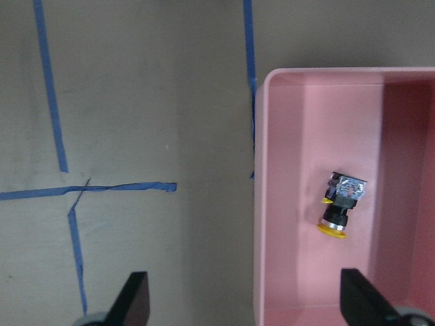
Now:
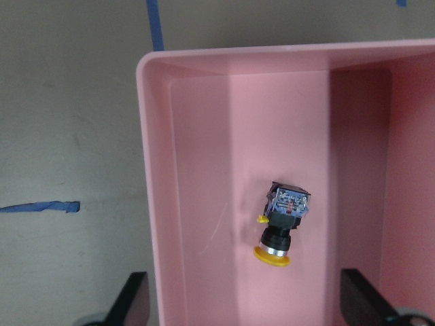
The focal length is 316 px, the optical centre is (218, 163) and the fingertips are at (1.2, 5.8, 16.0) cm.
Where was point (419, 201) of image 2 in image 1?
out of view
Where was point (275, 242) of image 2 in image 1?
[337, 219]
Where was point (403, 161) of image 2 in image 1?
out of view
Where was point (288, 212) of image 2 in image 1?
[348, 195]
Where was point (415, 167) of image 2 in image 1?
out of view
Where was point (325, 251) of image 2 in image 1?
[371, 229]
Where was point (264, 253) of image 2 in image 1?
[326, 227]
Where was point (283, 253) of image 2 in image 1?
[342, 228]
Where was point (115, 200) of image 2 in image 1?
[204, 183]
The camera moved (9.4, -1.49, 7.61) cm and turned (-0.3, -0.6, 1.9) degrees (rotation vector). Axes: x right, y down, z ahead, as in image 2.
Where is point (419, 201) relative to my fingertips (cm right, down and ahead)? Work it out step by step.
Match in image 1: out of view, so can't triangulate
Depth by eye ~ 28.0 cm
Right of the camera = (x - centre x) * depth / focal length = (419 - 218) * 28.0 / 316 = 17.8 cm
Down from the camera = (y - centre y) * depth / focal length = (201 - 163) * 28.0 / 316 = 3.4 cm
Offset = (right, down, depth) - fingertips = (17.8, 3.4, 28.0) - (1.2, 5.8, 16.0) = (16.6, -2.4, 12.0) cm
Between the fingers? no
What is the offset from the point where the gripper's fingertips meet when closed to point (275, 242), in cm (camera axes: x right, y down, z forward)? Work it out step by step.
Match in image 1: (337, 219)
Lens distortion: small
With the camera's turn undone = (337, 219) rotated by (0.3, 0.6, -1.9) degrees = (342, 213)
Disparity in x = 342 - 275 = 67 px
Pixels from centre = 342 - 218 = 124 px
Depth = (focal length * move right - pixels from centre * move ahead) / disparity = (316 * 9.4 - 124 * 7.61) / 67 = (2970.4 - 943.64) / 67 = 2026.76 / 67 = 30.3 cm
Right of the camera = (x - centre x) * depth / focal length = (275 - 218) * 30.3 / 316 = 5.5 cm
Down from the camera = (y - centre y) * depth / focal length = (242 - 163) * 30.3 / 316 = 7.6 cm
Offset = (right, down, depth) - fingertips = (5.5, 7.6, 30.3) - (1.2, 5.8, 16.0) = (4.3, 1.8, 14.3) cm
Between the fingers? no
